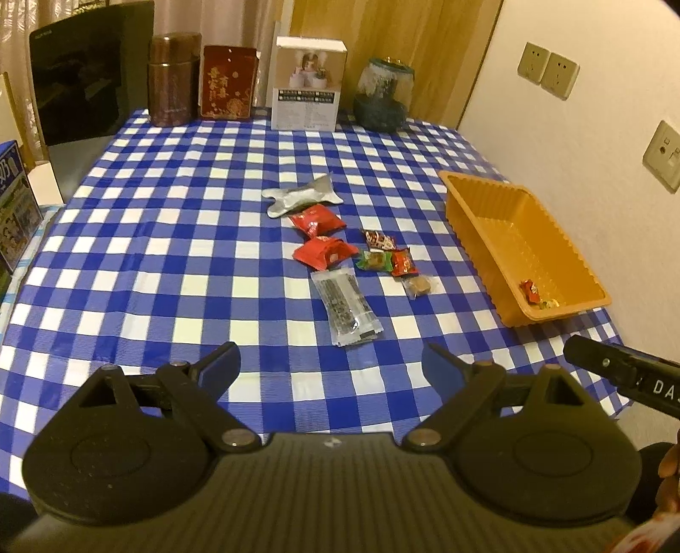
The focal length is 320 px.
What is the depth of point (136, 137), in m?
0.496
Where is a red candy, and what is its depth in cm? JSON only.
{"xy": [317, 219], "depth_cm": 38.5}
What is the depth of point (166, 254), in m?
0.328
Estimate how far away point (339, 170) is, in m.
0.517
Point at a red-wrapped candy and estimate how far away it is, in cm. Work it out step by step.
Location: (319, 252)
Endpoints: (317, 236), (331, 264)
Apparent span = √((331 − 317)² + (264 − 236)²) = 31 px
True span ≈ 3.6 cm
Distance = focal length × true span / apparent span = 320 × 3.6 / 31 = 37.2 cm
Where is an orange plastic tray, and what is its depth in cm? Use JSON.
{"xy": [513, 243], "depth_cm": 46.8}
